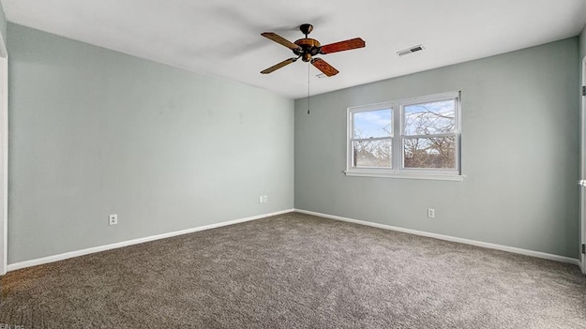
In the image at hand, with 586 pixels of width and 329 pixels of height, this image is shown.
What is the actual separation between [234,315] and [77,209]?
2387mm

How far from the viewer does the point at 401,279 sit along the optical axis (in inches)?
97.0

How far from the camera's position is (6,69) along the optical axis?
2.54 m

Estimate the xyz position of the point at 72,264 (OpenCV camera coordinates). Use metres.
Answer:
(-2.25, 1.02, 2.77)

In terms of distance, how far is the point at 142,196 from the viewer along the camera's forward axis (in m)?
3.55

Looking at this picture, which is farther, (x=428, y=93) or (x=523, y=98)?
(x=428, y=93)

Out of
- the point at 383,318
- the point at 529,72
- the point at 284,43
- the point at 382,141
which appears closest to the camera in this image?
the point at 383,318

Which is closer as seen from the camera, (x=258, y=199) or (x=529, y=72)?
(x=529, y=72)

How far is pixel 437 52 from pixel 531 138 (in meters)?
1.46

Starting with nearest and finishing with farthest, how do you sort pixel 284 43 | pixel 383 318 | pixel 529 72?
pixel 383 318 → pixel 284 43 → pixel 529 72

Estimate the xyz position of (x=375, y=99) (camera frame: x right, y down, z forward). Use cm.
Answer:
(138, -108, 450)

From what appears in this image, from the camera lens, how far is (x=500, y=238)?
330 centimetres

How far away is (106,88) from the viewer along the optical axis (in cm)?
323

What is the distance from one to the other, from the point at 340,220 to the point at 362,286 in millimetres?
2557

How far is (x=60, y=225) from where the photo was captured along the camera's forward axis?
9.62 ft

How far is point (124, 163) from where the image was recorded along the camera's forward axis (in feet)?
11.1

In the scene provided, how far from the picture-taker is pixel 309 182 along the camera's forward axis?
5.44 meters

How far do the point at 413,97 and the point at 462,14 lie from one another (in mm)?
1691

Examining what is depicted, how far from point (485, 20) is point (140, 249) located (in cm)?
439

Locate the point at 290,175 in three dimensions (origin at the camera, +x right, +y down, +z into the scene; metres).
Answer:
(-0.06, 0.24, 5.67)

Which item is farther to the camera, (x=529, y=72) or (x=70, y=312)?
(x=529, y=72)

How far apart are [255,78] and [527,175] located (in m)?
3.87

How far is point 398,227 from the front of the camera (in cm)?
418
